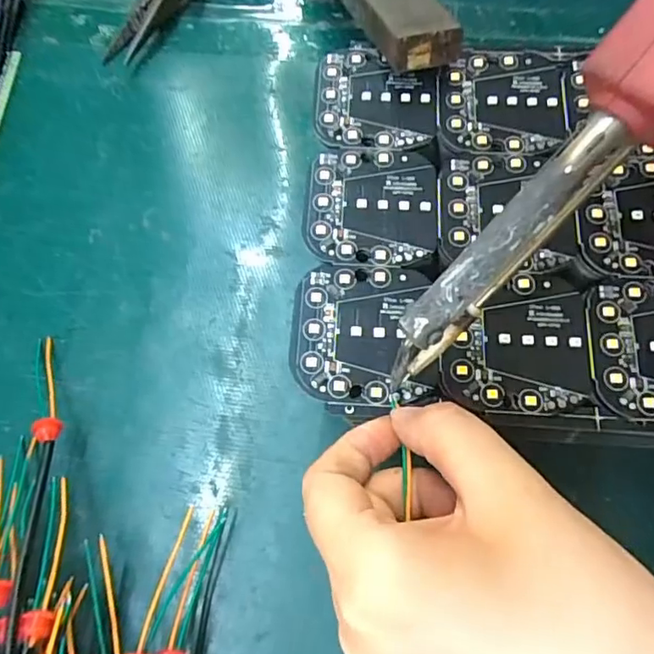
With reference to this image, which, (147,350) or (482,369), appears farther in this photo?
(147,350)

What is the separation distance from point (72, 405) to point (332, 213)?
0.492ft

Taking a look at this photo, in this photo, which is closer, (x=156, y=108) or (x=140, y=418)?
(x=140, y=418)

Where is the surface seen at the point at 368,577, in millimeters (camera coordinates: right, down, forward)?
(10, 61, 131)

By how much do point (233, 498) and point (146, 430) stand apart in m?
0.051

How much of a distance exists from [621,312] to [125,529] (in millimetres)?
220

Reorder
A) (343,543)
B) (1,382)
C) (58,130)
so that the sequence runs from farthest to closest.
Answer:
(58,130), (1,382), (343,543)

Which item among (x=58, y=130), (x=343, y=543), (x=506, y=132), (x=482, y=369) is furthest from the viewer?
(x=58, y=130)

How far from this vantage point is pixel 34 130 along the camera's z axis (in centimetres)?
29.9

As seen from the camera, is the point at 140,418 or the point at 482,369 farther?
the point at 140,418

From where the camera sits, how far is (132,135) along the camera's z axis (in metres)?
0.295

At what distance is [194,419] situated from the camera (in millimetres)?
246

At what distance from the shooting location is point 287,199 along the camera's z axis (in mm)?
283

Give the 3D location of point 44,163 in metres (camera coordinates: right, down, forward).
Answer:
(-0.152, -0.088, 0.290)

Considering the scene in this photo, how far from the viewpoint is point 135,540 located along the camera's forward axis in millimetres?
230

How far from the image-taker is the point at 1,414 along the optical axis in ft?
0.810

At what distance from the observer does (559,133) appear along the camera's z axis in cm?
22.6

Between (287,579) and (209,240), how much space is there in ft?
0.541

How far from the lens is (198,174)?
0.288 metres

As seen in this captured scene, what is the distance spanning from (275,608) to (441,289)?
0.502 ft

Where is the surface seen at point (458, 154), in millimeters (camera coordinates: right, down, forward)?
(55, -72, 224)

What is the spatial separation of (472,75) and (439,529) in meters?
0.194

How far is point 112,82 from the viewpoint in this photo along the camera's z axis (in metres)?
0.307
